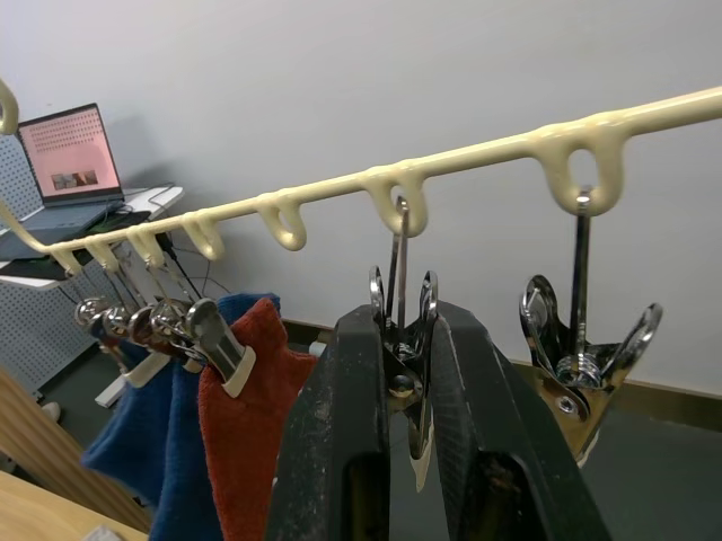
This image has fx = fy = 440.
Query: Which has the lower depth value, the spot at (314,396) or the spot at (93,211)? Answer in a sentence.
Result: That would be the spot at (314,396).
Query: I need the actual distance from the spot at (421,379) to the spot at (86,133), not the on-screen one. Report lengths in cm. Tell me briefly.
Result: Somewhere around 120.3 cm.
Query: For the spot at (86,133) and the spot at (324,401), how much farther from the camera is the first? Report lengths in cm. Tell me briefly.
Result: About 96.8 cm.
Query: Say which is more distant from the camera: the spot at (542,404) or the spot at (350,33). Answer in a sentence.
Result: My answer is the spot at (350,33).
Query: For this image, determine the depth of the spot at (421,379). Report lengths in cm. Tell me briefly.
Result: Somewhere near 9.6 cm.
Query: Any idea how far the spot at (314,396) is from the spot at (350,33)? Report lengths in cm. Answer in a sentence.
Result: I get 84.5 cm.
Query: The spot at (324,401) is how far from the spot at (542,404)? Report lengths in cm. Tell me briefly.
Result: Close to 3.4 cm.
